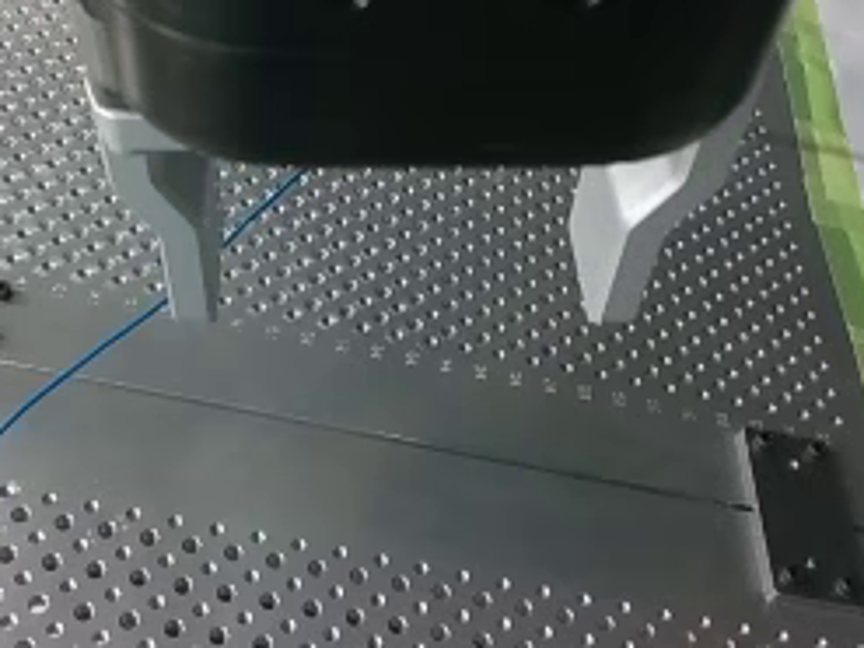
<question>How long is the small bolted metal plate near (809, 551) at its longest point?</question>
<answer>9.4 cm</answer>
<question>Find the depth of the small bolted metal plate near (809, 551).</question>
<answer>54.9 cm</answer>
